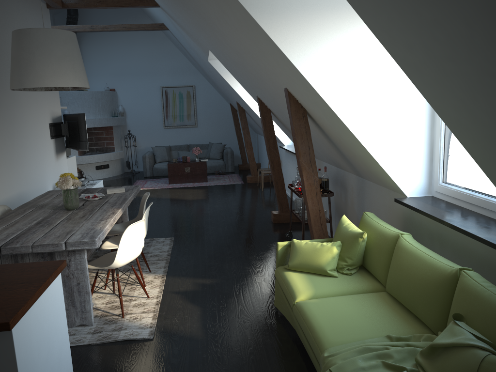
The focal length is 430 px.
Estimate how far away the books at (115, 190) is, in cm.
512.8
